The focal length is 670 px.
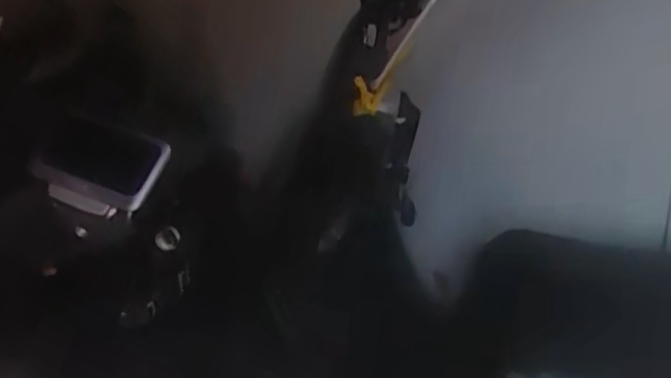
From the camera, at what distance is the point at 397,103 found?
4.399 feet

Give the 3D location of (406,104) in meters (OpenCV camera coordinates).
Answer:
(0.147, -0.175, 1.381)

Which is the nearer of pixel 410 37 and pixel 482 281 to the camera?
pixel 482 281

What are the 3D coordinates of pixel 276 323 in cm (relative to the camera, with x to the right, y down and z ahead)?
(-14.6, 33.3, 164.7)

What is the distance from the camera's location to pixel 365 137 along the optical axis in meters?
1.263

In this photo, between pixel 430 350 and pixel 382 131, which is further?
pixel 430 350

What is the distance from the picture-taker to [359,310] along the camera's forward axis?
1514 mm

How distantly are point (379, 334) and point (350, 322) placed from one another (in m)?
0.069

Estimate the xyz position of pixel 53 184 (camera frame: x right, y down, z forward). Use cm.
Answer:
(-36.8, -0.6, 87.2)

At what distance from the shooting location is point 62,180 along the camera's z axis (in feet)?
2.911

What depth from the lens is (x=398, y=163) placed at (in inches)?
59.78

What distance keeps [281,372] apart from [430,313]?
16.31 inches

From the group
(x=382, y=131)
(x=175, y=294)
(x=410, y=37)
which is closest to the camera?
(x=175, y=294)

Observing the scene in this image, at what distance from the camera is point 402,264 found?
1488 mm

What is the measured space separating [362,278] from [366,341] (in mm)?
149

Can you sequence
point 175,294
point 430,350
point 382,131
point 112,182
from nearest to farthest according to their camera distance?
1. point 112,182
2. point 175,294
3. point 382,131
4. point 430,350

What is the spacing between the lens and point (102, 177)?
0.886 m

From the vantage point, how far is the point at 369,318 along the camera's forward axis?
1512 mm

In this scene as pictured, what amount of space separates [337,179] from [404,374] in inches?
17.65

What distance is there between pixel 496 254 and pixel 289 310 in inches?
20.67

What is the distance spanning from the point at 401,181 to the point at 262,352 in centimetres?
53.5

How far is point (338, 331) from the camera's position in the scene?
1534 mm

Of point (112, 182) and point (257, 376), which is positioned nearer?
point (112, 182)
